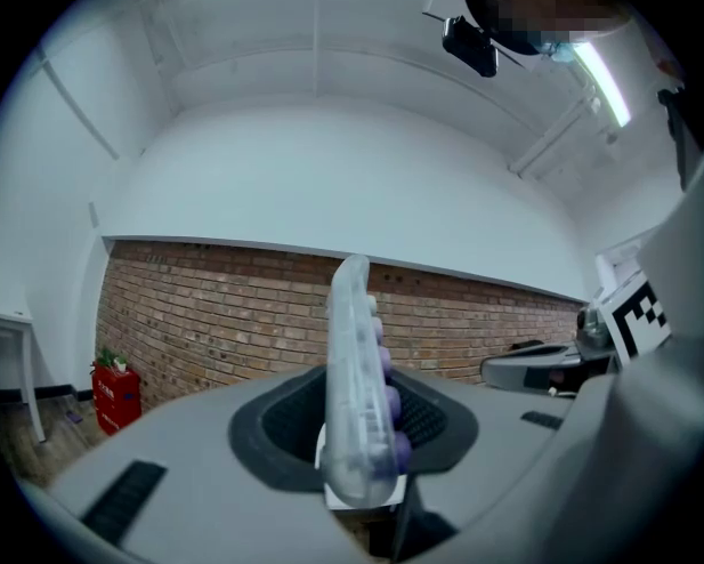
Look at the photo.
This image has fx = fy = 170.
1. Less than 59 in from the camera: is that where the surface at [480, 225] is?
yes
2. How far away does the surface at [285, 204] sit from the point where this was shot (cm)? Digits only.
79.0
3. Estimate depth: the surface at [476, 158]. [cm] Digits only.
117.2
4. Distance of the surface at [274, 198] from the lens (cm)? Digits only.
79.1
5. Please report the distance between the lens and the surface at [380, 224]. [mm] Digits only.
837
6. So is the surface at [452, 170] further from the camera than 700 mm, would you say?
yes
